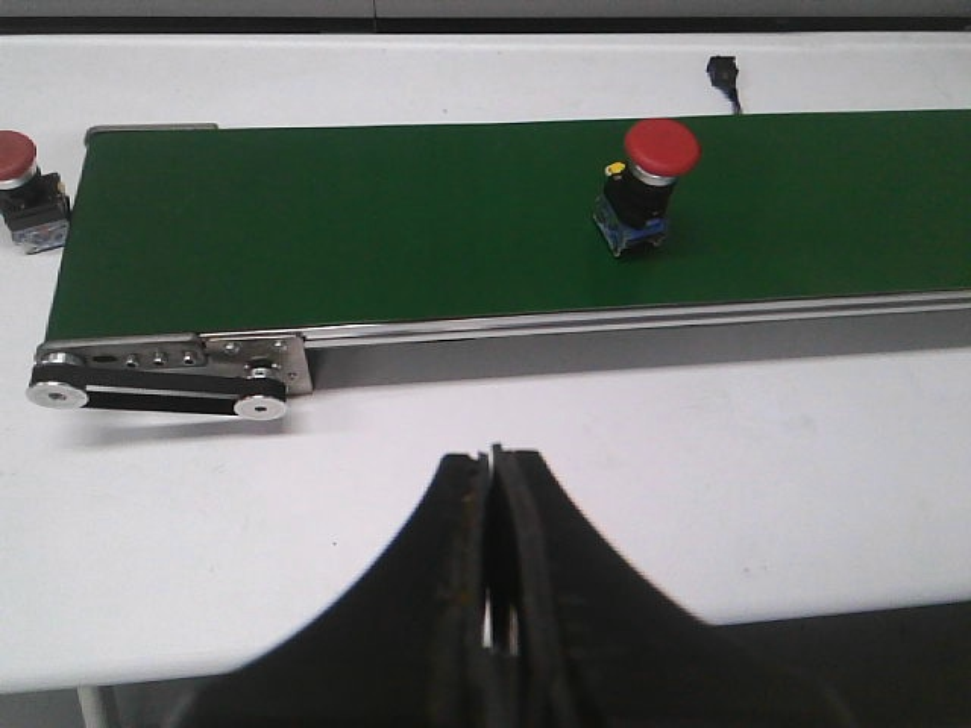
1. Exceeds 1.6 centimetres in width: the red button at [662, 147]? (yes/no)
yes
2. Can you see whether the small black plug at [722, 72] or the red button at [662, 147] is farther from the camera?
the small black plug
